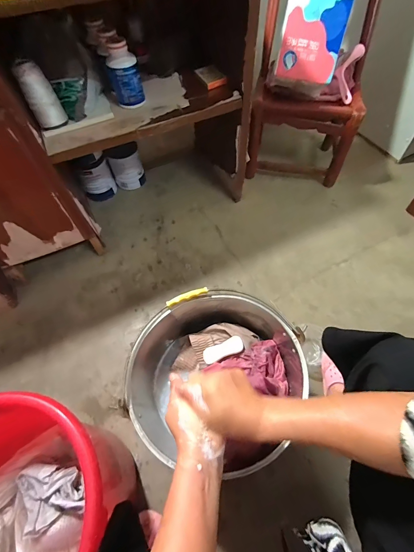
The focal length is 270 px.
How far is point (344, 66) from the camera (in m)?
0.86
